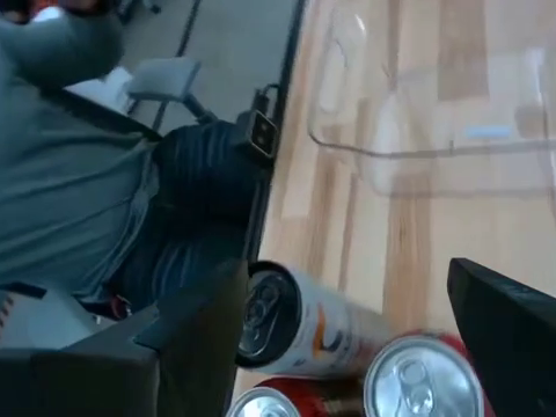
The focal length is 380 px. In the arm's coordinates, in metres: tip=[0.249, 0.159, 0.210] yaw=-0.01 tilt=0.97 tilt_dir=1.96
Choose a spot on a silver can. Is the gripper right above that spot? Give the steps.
Silver can: at (422, 382)
Spot straight below the gripper: (433, 332)
Error right in the image ≈ -0.008 m
Error up in the image ≈ -0.023 m
Image right, in the arm's axes = (cos(yaw), sin(yaw)) = (cos(-0.01), sin(-0.01)) = (1.000, -0.010)
Image up, in the arm's axes = (-sin(yaw), cos(yaw)) = (0.010, 1.000)
Move = error right * image right + error up * image up = -0.008 * (1.000, -0.010) + (-0.023) * (0.010, 1.000) = (-0.008, -0.023) m
New position = tip + move = (0.249, 0.159) + (-0.008, -0.023) = (0.241, 0.136) m
Length of the move = sqrt((-0.008)^2 + (-0.023)^2) = 0.024 m
Lined up (within 0.02 m)? 0.024 >= 0.02, so no
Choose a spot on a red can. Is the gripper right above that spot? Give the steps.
Red can: at (286, 397)
Spot straight below the gripper: (433, 332)
Error right in the image ≈ -0.081 m
Error up in the image ≈ -0.028 m
Image right, in the arm's axes = (cos(yaw), sin(yaw)) = (cos(-0.01), sin(-0.01)) = (1.000, -0.010)
Image up, in the arm's axes = (-sin(yaw), cos(yaw)) = (0.010, 1.000)
Move = error right * image right + error up * image up = -0.081 * (1.000, -0.010) + (-0.028) * (0.010, 1.000) = (-0.081, -0.027) m
New position = tip + move = (0.249, 0.159) + (-0.081, -0.027) = (0.168, 0.132) m
Length of the move = sqrt((-0.081)^2 + (-0.027)^2) = 0.085 m
Lined up (within 0.02 m)? 0.085 >= 0.02, so no
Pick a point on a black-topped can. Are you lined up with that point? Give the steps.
Black-topped can: at (314, 336)
Spot straight below the gripper: (433, 332)
Error right in the image ≈ -0.055 m
Error up in the image ≈ -0.001 m
Image right, in the arm's axes = (cos(yaw), sin(yaw)) = (cos(-0.01), sin(-0.01)) = (1.000, -0.010)
Image up, in the arm's axes = (-sin(yaw), cos(yaw)) = (0.010, 1.000)
Move = error right * image right + error up * image up = -0.055 * (1.000, -0.010) + (-0.001) * (0.010, 1.000) = (-0.055, 0.000) m
New position = tip + move = (0.249, 0.159) + (-0.055, 0.000) = (0.194, 0.159) m
Length of the move = sqrt((-0.055)^2 + 0.000^2) = 0.055 m
Lined up (within 0.02 m)? 0.055 >= 0.02, so no
